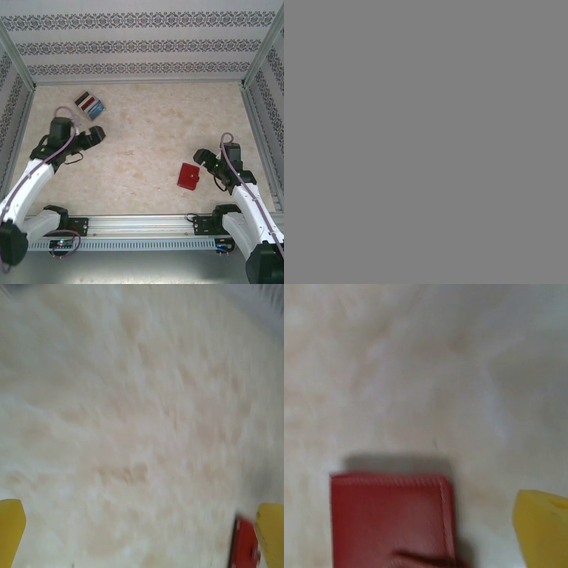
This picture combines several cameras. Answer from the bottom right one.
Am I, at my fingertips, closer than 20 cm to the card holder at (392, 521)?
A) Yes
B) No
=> A
